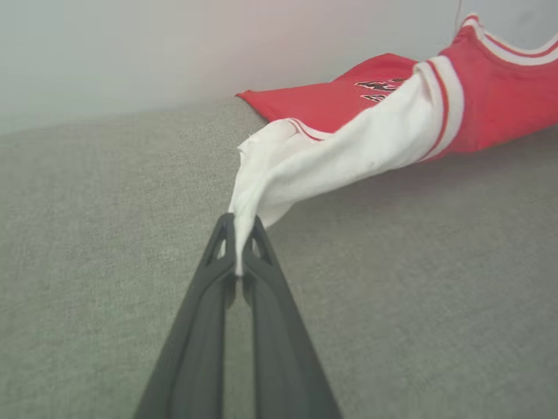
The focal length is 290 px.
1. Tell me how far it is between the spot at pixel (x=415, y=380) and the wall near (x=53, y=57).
54.7 cm
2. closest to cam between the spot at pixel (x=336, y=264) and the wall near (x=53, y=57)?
The spot at pixel (x=336, y=264)
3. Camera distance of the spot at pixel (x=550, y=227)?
21.9 cm
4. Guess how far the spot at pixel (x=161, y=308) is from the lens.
15.2 cm
